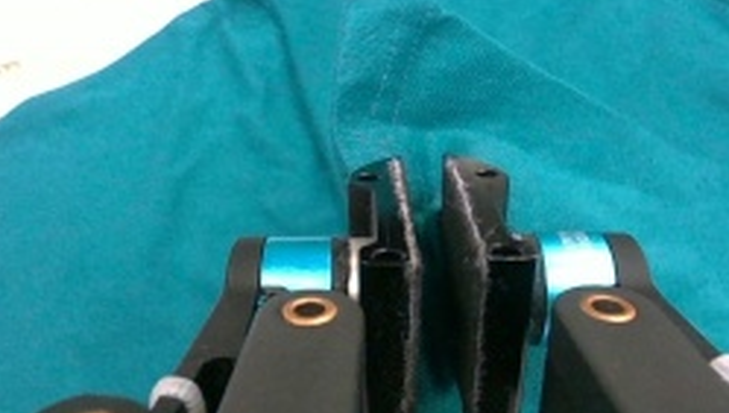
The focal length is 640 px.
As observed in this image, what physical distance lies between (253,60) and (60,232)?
0.352 ft

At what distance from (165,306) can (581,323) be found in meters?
0.17

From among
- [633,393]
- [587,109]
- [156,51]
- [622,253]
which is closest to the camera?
[633,393]

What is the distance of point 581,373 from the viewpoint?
0.07 meters

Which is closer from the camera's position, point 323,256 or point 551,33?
point 323,256

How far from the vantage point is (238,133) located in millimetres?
257

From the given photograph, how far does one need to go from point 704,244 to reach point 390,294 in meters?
0.15

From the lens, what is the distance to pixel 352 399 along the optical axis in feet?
0.20

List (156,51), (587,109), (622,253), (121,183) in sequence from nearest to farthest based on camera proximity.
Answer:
(622,253) < (587,109) < (121,183) < (156,51)

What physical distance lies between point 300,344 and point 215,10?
0.27 meters

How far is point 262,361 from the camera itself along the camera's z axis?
0.216 feet

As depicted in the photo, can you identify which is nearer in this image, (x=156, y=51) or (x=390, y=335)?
(x=390, y=335)

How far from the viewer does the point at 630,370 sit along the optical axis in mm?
64

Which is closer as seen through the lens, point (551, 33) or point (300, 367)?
point (300, 367)

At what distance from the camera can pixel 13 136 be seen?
27.7cm

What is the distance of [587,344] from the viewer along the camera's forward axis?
0.223ft

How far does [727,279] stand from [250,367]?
175 mm

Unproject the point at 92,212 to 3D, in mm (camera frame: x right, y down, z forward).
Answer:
(-104, 2, 243)

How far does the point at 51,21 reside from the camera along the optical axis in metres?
0.33

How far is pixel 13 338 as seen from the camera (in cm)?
21.1

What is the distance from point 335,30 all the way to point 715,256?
171 millimetres

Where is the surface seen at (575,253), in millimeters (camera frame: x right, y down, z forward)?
(30, 7, 90)

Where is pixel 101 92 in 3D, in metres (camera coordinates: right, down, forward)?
(-0.117, -0.050, 0.288)
